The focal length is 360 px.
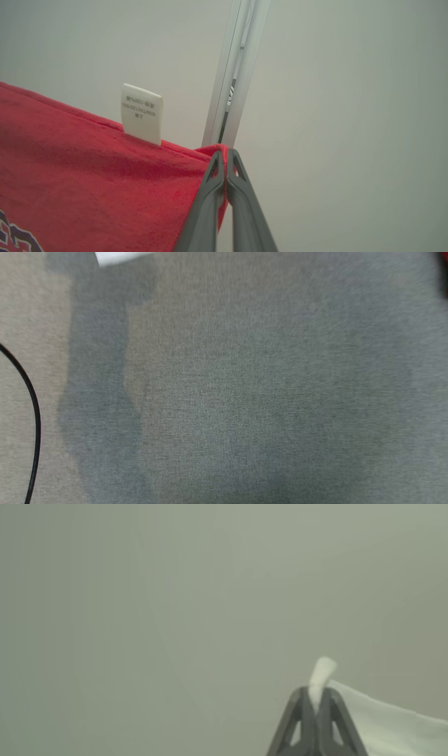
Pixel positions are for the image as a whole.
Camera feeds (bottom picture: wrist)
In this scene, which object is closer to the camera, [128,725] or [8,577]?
[128,725]

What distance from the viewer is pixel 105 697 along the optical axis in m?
0.411

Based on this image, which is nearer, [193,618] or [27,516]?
[193,618]

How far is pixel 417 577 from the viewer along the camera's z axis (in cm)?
37.4

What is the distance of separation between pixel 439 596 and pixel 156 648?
12.24 inches

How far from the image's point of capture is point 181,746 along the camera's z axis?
1.265ft

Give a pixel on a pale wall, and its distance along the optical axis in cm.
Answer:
(69, 611), 43.5 cm

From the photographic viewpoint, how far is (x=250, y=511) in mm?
421

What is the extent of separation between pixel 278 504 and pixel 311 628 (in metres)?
0.143

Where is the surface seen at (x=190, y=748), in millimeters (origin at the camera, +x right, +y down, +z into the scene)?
(-34, 121, 384)

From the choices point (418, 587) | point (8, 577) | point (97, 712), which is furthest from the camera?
point (8, 577)

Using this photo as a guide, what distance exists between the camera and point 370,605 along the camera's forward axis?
378mm

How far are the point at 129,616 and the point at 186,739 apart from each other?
143 mm

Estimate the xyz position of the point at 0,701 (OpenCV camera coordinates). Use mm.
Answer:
(-225, 75, 431)

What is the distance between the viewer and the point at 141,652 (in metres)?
0.413

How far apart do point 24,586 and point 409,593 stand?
1.348ft

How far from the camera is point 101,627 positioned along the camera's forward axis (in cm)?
42.5

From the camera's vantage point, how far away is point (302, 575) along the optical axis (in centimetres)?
39.7
